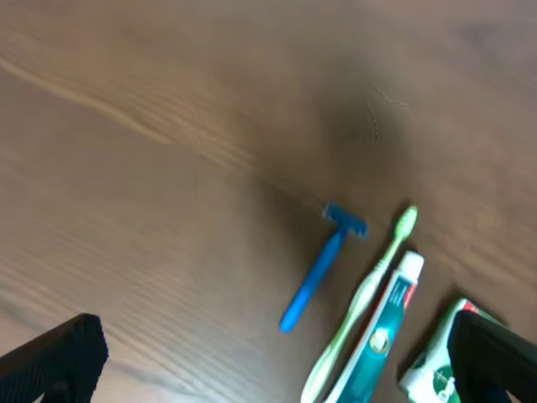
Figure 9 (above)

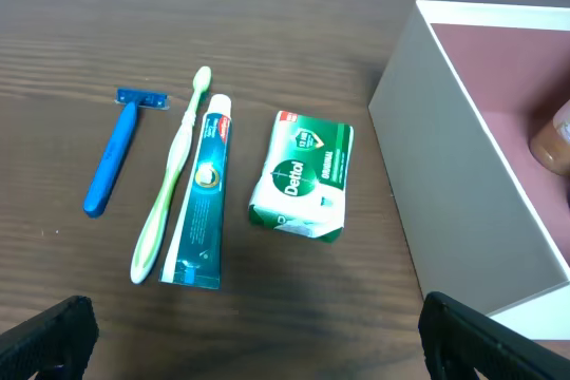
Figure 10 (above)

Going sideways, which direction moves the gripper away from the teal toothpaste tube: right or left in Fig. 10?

right

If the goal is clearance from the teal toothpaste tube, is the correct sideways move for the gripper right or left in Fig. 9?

left

